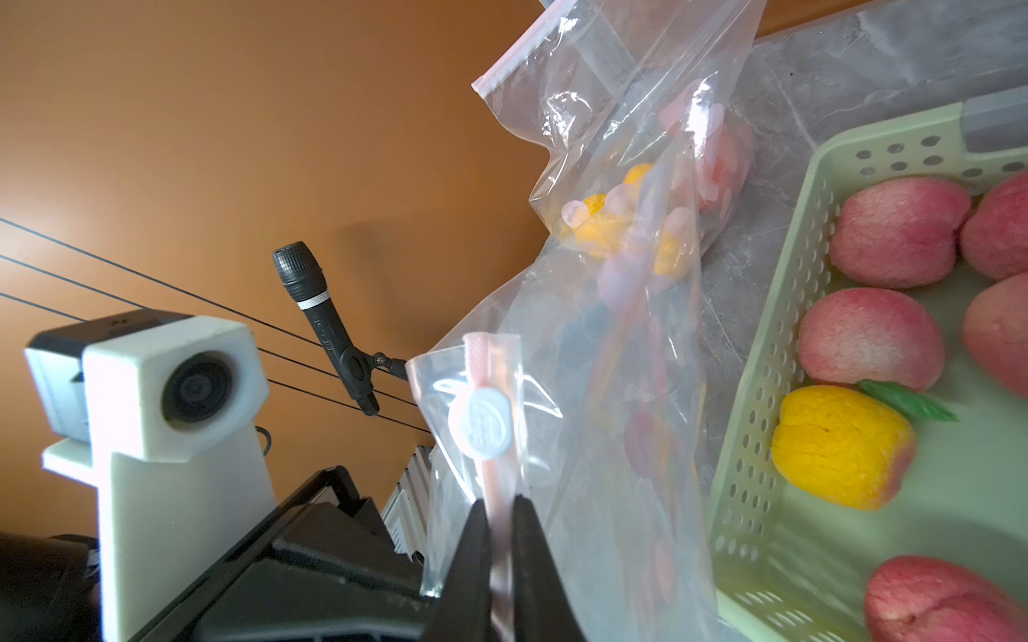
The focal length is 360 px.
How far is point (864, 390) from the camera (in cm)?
21.7
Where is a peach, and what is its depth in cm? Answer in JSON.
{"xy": [869, 333], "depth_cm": 20.6}
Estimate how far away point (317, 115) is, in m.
0.472
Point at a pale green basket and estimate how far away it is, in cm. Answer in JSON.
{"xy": [798, 551], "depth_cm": 23.8}
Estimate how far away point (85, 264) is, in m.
0.411
